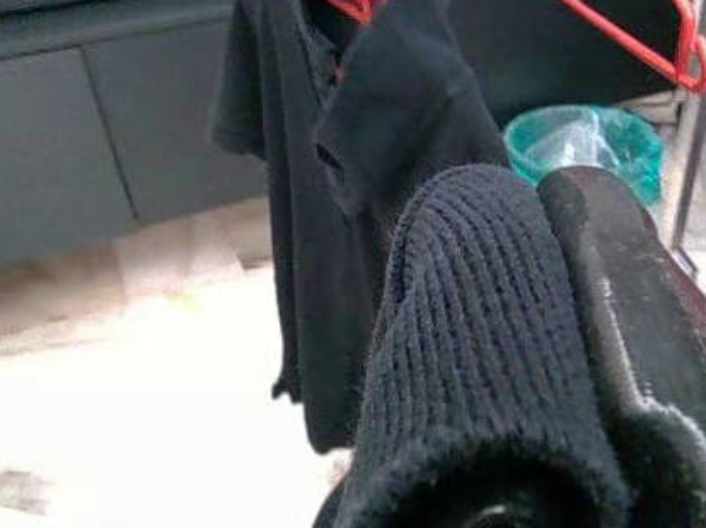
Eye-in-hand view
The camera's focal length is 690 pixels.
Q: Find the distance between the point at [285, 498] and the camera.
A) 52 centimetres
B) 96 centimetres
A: B
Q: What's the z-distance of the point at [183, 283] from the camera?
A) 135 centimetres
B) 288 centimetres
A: A
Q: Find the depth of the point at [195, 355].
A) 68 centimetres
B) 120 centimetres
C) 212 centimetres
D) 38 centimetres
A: B
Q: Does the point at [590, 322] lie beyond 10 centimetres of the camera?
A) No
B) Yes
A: A
